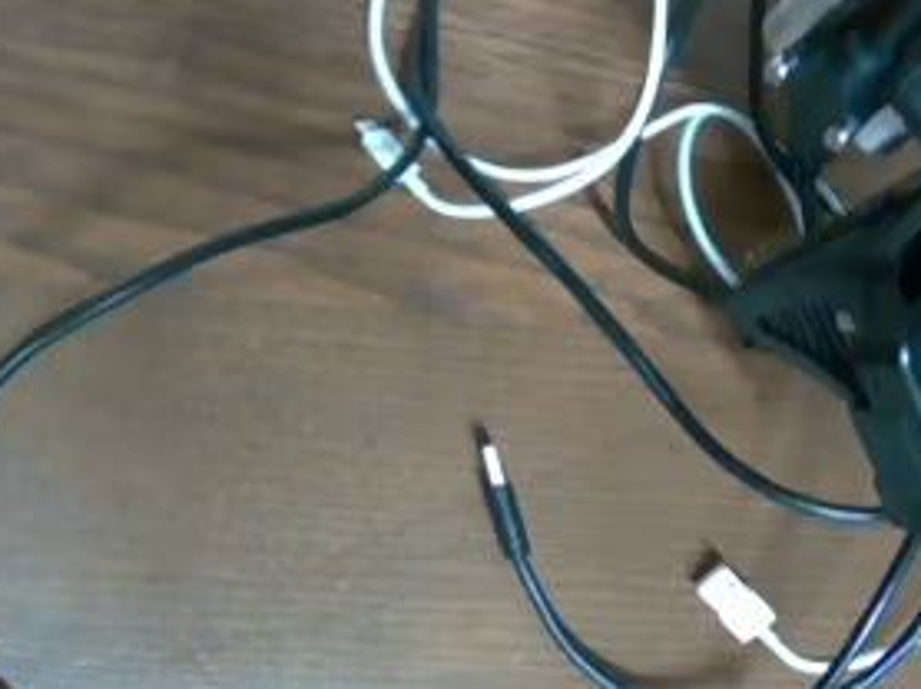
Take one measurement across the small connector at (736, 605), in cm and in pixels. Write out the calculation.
Actual span ≈ 3.0 cm
Opposite edges: (701, 570), (764, 633)
Span in the image = √((764 - 701)² + (633 - 570)²) = 89 px
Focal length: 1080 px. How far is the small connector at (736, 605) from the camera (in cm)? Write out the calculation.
Distance = focal length × actual span / span in the image = 1080 × 3.0 / 89 = 36.4 cm
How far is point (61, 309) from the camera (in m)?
0.302
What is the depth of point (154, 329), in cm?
30.8
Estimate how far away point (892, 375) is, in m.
0.226
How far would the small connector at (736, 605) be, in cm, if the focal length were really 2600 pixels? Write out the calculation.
Distance = focal length × actual span / span in the image = 2600 × 3.0 / 89 = 87.6 cm
